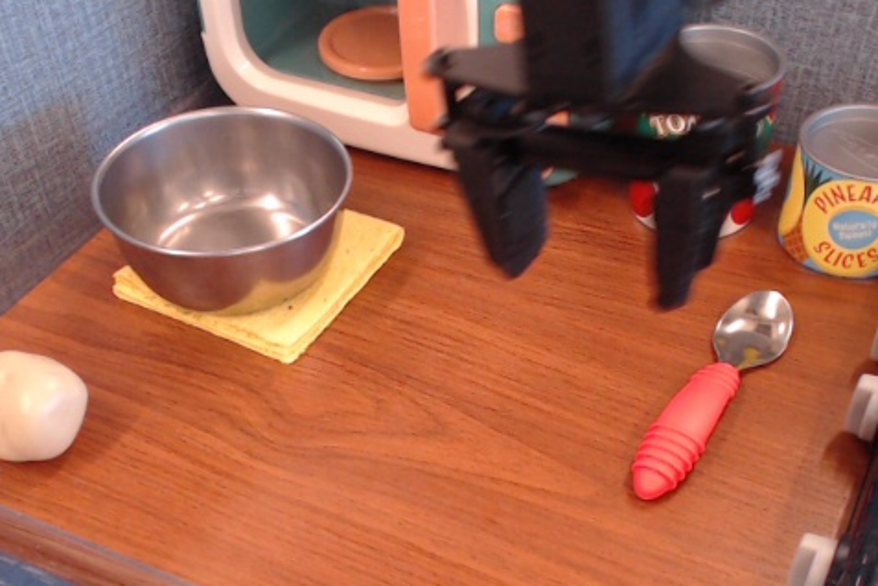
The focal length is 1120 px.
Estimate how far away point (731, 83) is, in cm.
29.3
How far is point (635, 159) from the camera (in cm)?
31.2
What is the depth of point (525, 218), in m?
0.35
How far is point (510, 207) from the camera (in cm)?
34.4
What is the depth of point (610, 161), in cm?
31.7
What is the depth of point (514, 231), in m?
0.35
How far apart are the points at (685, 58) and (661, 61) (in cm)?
0.7
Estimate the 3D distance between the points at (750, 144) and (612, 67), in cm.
4.1
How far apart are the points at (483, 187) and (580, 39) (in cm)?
6.1
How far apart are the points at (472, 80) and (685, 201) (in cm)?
7.1
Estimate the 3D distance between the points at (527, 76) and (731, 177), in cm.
6.2
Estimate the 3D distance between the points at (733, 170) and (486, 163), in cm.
7.3
